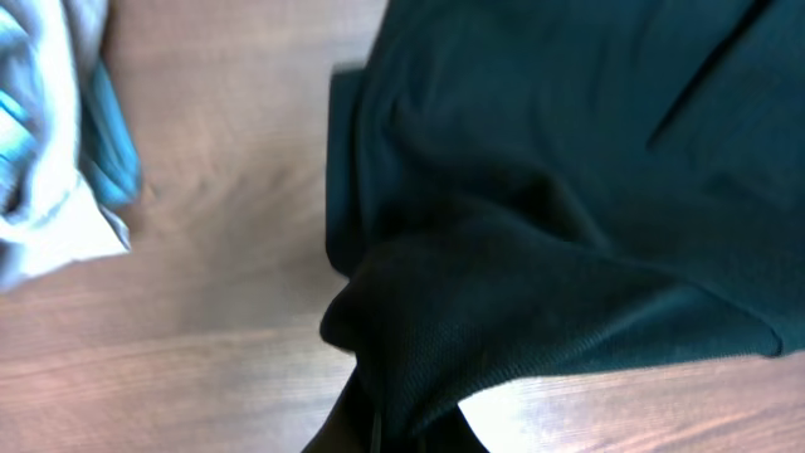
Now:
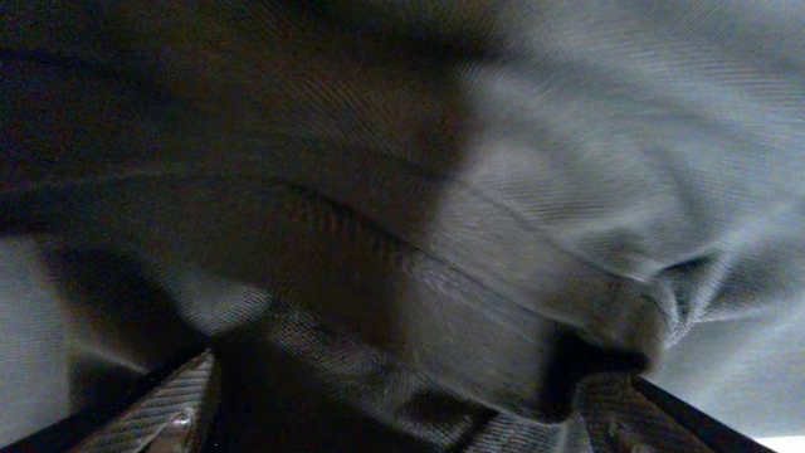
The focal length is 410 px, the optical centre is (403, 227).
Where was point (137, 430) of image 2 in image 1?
on the gripper
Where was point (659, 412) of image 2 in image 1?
on the gripper
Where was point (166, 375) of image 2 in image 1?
on the gripper
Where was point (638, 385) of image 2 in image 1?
on the gripper
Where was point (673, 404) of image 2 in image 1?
on the gripper
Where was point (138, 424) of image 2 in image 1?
on the gripper
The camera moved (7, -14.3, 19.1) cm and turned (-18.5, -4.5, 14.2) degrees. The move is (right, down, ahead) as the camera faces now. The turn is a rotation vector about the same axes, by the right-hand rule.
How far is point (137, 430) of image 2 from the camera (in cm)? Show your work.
In image 1: it moves with the camera, so can't triangulate
Depth ≈ 6.8 cm
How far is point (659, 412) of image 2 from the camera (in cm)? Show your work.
In image 1: it moves with the camera, so can't triangulate
Depth ≈ 6.8 cm
